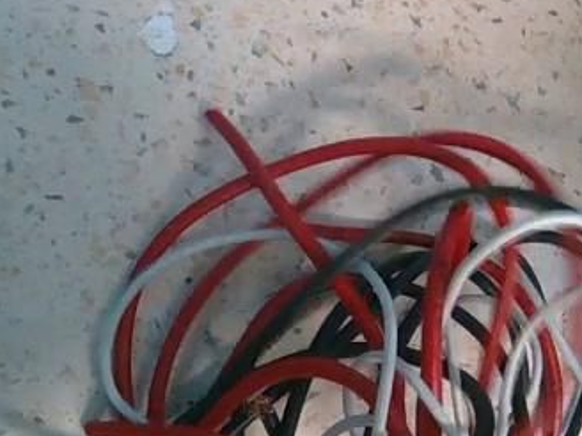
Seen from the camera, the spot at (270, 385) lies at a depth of 5 inches.
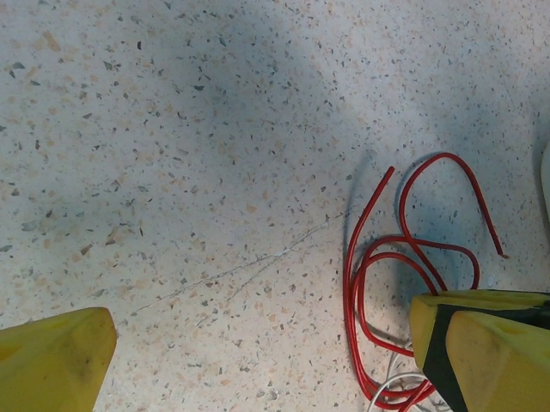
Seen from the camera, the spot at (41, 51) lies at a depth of 5 inches.
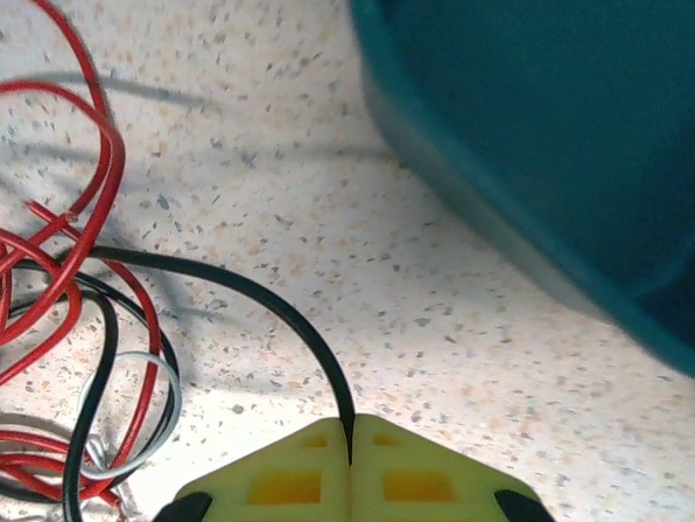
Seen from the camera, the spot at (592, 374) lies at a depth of 7 inches.
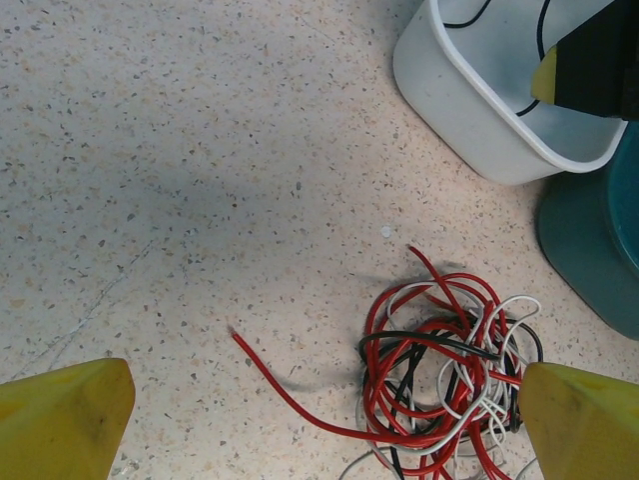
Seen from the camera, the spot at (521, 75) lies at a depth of 13 inches.
